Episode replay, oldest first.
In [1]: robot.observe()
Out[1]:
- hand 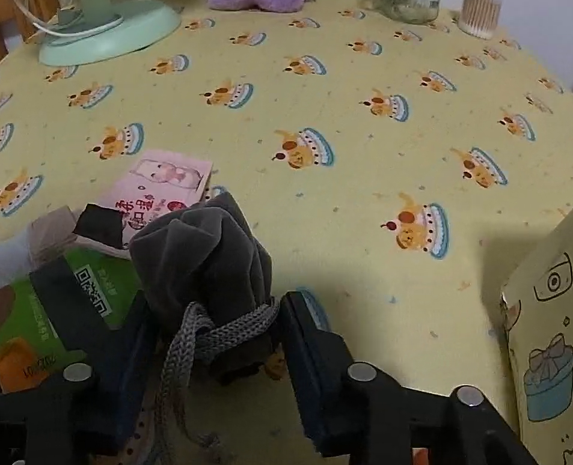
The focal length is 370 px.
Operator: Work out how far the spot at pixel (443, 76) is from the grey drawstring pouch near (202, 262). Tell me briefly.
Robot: ~0.307 m
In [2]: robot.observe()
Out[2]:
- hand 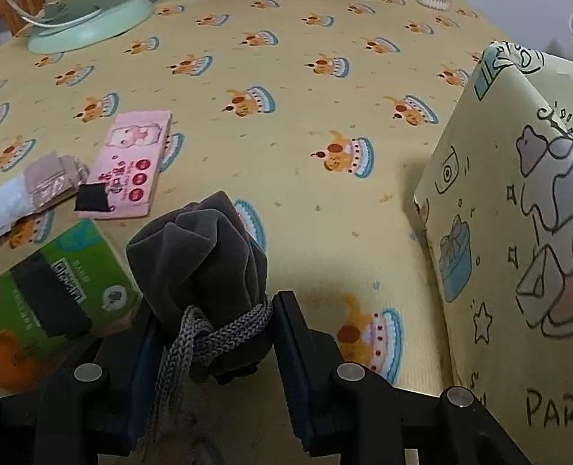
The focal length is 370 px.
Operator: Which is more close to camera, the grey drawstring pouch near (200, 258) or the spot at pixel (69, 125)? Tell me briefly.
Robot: The grey drawstring pouch near (200, 258) is nearer the lens.
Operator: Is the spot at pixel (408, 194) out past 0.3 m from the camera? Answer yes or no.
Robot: No.
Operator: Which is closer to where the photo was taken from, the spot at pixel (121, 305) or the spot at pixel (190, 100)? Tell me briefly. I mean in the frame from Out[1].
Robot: Looks like the spot at pixel (121, 305).
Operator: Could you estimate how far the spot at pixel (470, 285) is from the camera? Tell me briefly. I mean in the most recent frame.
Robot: 0.121 m.
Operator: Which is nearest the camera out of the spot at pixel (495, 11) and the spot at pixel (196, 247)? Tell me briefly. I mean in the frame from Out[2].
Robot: That would be the spot at pixel (196, 247).
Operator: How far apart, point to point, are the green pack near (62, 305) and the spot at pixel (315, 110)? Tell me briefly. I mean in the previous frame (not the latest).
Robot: The distance is about 0.200 m.
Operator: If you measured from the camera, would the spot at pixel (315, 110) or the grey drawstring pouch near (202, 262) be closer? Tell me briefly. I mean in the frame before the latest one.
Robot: Going with the grey drawstring pouch near (202, 262).
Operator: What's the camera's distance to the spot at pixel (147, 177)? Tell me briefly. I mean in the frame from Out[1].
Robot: Roughly 0.191 m from the viewpoint.
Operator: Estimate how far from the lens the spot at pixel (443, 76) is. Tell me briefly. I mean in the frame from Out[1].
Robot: Its depth is about 0.303 m.
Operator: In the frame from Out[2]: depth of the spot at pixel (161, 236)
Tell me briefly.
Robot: I'd estimate 0.102 m.
